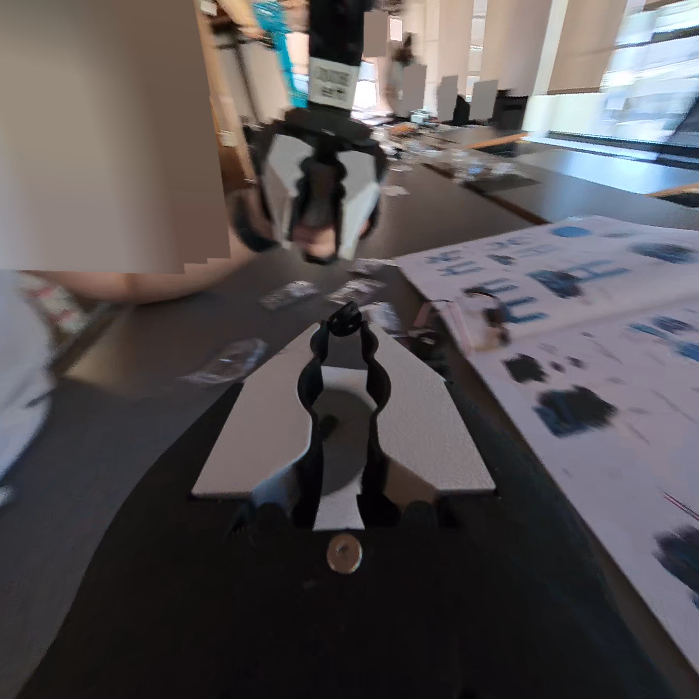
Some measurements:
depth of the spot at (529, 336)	24.2 cm
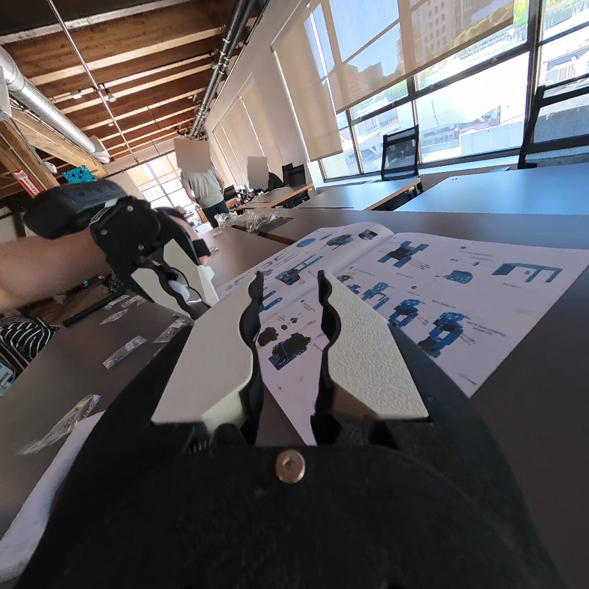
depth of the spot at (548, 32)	203.7 cm
